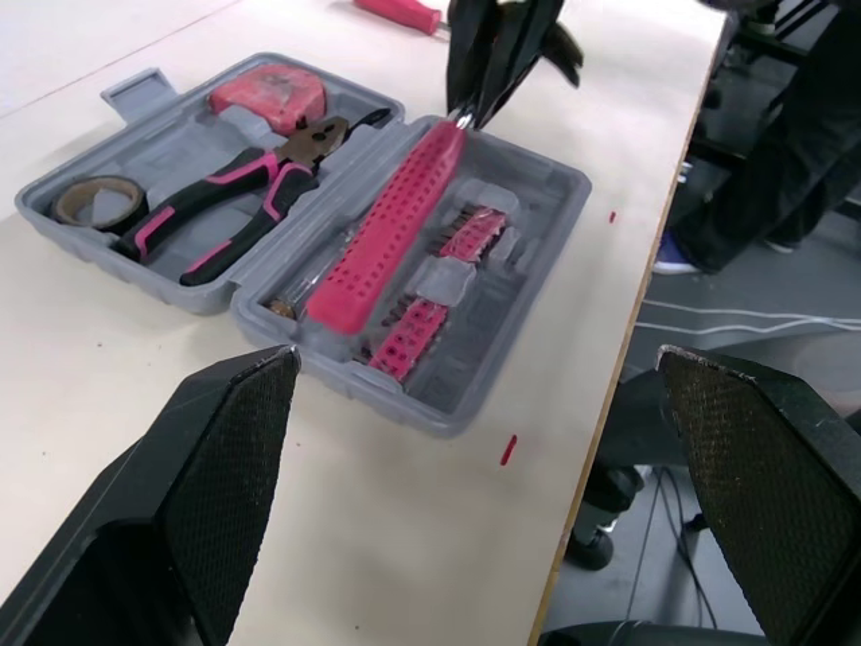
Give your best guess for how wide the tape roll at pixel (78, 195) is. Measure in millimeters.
roughly 42 mm
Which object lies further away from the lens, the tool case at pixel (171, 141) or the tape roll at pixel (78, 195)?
the tool case
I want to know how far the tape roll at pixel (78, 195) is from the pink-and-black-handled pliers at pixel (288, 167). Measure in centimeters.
roughly 10.5 cm
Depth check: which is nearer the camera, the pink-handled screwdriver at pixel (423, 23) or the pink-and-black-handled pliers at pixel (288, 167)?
the pink-and-black-handled pliers
